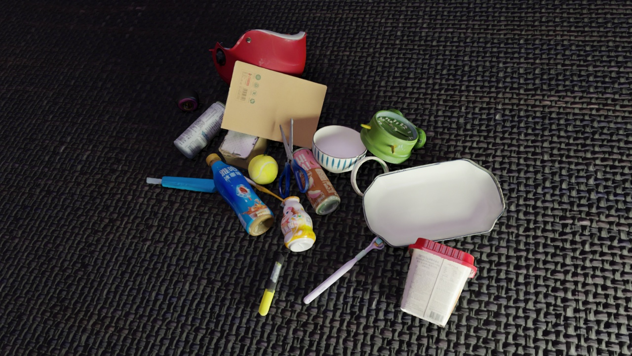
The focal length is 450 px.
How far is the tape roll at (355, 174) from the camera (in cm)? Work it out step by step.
Edges: (353, 189), (384, 161)
True size across the line of sight ≈ 8.5 cm
Size in the image = √((384 − 353)² + (189 − 161)²) = 42 px
Distance = focal length × true size ÷ size in the image = 450 × 8.5 ÷ 42 = 91.1 cm
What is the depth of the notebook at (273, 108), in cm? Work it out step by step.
Edges: (228, 93), (320, 117)
True size across the line of sight ≈ 20.8 cm
Size in the image = √((320 − 228)² + (117 − 93)²) = 95 px
Distance = focal length × true size ÷ size in the image = 450 × 20.8 ÷ 95 = 98.5 cm
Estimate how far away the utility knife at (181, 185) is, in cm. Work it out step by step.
Edges: (146, 181), (214, 186)
True size across the line of sight ≈ 15.6 cm
Size in the image = √((214 − 146)² + (186 − 181)²) = 68 px
Distance = focal length × true size ÷ size in the image = 450 × 15.6 ÷ 68 = 103.2 cm
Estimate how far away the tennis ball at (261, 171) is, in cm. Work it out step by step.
Edges: (247, 169), (278, 169)
True size across the line of sight ≈ 6.6 cm
Size in the image = 278 − 247 = 31 px
Distance = focal length × true size ÷ size in the image = 450 × 6.6 ÷ 31 = 95.8 cm
